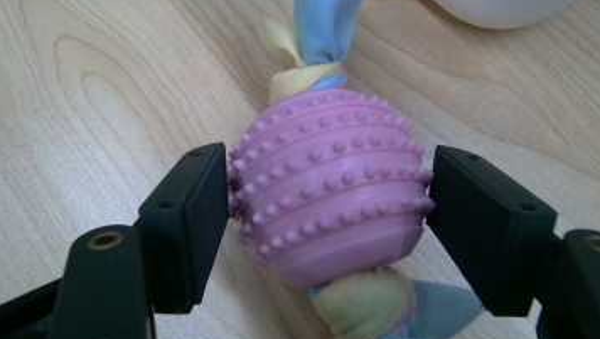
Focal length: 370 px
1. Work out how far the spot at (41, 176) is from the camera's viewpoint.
approx. 13.6 centimetres
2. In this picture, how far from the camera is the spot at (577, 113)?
approx. 14.8 centimetres
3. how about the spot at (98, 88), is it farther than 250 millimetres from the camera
nope
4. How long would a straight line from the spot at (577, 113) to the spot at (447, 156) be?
approx. 9.8 centimetres
